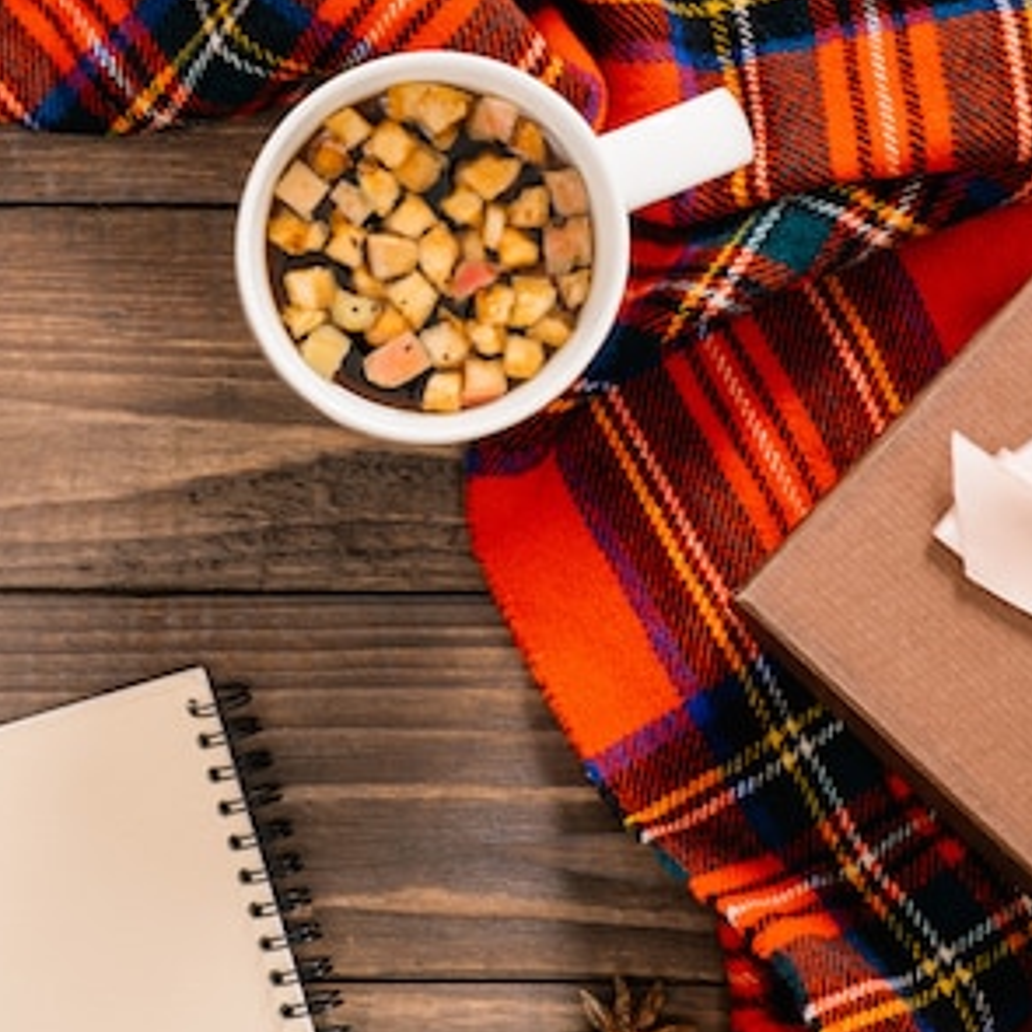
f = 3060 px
Query: Could you estimate how far the kraft gift box located at (1005, 669) is from the camera?
a: 0.649 m
b: 1.347 m
Result: a
Query: How far does the white ceramic mug located at (575, 141) lie from the point of view of this shot?
a: 2.240 m
b: 4.127 m
c: 1.216 m
d: 0.660 m
Result: d
Query: Compute the depth of the point at (110, 869) in camera coordinates.
a: 2.059 m
b: 0.736 m
c: 1.231 m
d: 3.443 m
Result: b
Query: Depth of the point at (795, 285) from the viewer?
a: 0.726 m
b: 1.654 m
c: 1.096 m
Result: a
Query: What's the depth of the point at (376, 589) in this frame?
a: 0.742 m
b: 0.447 m
Result: a
Query: What's the depth to the point at (477, 162)?
a: 0.380 m
b: 0.678 m
Result: b
